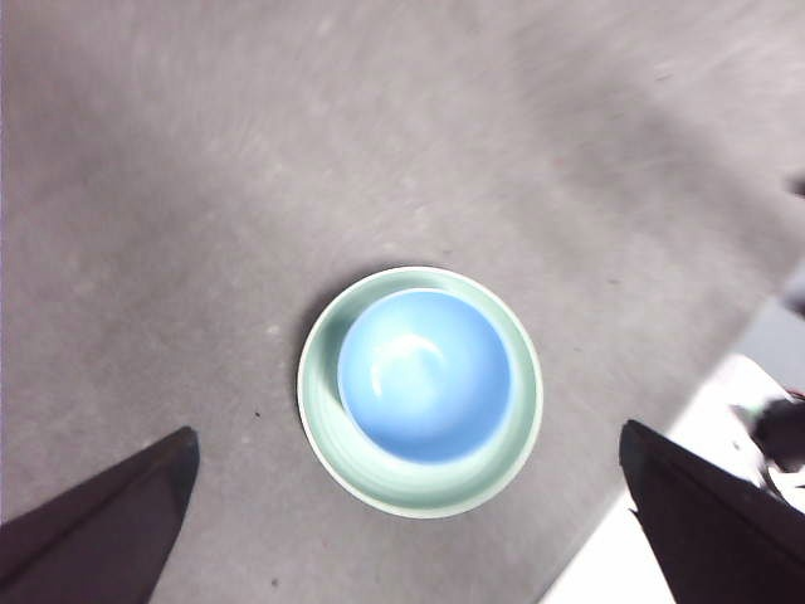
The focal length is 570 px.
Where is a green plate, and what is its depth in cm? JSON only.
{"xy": [323, 417], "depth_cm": 44.9}
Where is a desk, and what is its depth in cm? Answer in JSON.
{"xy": [253, 165], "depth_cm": 50.6}
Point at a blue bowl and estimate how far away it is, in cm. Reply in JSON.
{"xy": [424, 373], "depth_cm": 47.5}
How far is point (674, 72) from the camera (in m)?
0.631
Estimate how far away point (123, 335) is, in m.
0.445
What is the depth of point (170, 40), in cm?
52.3
